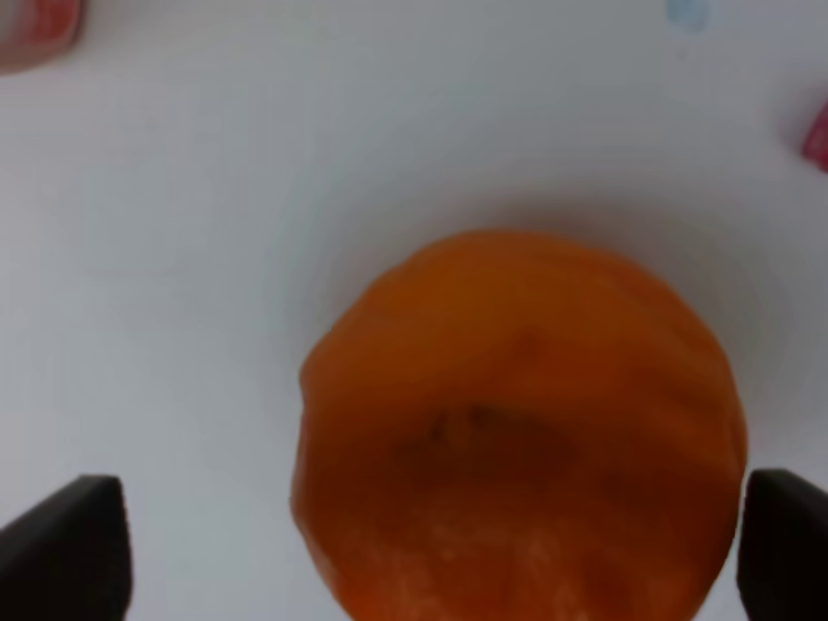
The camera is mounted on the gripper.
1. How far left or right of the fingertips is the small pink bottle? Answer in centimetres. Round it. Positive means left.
7
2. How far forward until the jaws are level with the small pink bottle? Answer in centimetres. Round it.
5
